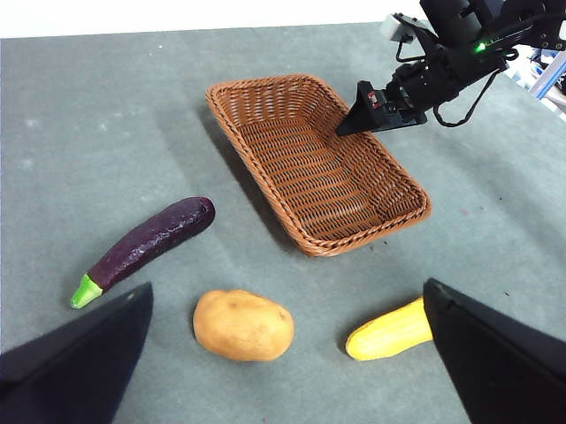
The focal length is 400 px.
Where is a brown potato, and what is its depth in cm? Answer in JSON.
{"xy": [243, 326], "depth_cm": 34.7}
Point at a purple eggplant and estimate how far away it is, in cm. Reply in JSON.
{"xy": [151, 239], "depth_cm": 40.4}
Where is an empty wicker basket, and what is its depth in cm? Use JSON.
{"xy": [357, 242], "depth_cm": 42.9}
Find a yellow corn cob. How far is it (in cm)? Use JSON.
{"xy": [389, 331], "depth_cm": 39.9}
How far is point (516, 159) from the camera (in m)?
0.720
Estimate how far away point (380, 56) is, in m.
0.852
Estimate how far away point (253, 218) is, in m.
0.494
